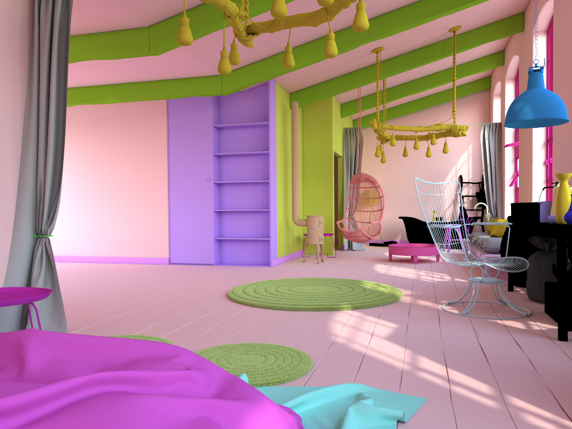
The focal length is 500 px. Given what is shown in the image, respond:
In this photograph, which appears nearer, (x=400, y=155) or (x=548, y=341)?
(x=548, y=341)

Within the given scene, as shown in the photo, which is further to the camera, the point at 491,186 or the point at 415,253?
the point at 491,186

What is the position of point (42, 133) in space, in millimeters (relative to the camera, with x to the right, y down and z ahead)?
(-1805, -645, 3675)

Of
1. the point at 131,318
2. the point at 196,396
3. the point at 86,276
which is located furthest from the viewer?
the point at 86,276

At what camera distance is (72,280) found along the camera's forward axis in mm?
6727

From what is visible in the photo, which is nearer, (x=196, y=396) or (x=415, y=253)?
(x=196, y=396)

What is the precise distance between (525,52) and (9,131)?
7635 millimetres

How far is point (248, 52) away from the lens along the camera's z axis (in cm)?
679

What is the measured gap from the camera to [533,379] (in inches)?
107

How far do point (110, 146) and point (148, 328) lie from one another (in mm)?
5660

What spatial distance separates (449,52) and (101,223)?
6.75 m

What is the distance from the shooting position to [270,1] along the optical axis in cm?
502

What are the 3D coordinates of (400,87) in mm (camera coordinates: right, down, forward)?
(2449, -2822, 10570)

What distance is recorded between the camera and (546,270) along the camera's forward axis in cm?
481

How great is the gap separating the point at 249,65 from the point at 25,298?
16.9ft

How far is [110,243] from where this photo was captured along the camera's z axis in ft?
28.9

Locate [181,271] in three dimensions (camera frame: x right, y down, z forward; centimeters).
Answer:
(-158, 78, 753)

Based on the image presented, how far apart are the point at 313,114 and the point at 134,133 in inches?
139

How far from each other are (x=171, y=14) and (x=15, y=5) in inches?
74.6

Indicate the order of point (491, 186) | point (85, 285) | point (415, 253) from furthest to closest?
point (491, 186) → point (415, 253) → point (85, 285)

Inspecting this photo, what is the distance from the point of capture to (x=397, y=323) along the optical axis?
4071 mm

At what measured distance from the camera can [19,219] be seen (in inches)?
143

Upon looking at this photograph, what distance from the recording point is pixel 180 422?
58.9 inches
